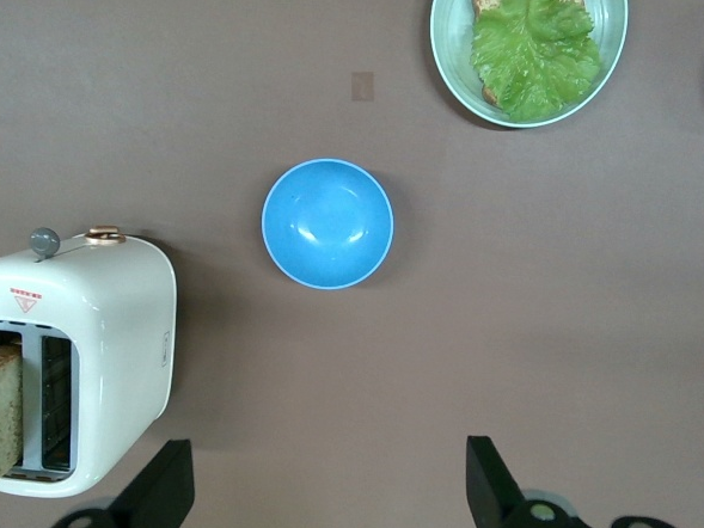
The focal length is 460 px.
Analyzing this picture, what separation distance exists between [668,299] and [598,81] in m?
0.269

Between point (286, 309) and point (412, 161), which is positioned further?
point (286, 309)

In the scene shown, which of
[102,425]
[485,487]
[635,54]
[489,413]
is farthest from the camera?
[489,413]

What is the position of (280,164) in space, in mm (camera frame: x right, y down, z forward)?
(-80, -111, 518)

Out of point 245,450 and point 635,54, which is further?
point 245,450

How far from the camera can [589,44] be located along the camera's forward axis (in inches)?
18.01

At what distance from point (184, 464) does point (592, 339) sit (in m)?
0.532

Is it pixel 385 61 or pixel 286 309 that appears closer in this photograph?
pixel 385 61

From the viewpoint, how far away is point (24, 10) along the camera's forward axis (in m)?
0.492

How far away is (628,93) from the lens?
49.3 cm

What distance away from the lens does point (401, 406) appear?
574mm

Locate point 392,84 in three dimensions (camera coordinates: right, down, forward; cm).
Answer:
(4.4, -19.3, 49.8)

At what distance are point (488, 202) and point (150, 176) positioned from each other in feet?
1.252

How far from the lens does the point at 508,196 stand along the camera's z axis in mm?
519

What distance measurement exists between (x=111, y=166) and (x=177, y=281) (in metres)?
0.146

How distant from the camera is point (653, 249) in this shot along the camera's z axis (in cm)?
52.6

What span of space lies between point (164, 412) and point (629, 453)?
1.956 ft

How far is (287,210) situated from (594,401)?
1.452 feet

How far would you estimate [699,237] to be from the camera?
0.522 metres

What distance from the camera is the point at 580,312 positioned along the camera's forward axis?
1.784ft

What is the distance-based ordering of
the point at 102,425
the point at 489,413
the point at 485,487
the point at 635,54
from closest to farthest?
the point at 485,487 → the point at 102,425 → the point at 635,54 → the point at 489,413

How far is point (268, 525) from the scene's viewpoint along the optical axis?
0.613 m

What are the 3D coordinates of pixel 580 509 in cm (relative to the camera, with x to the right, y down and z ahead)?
(30.3, 32.6, 59.8)
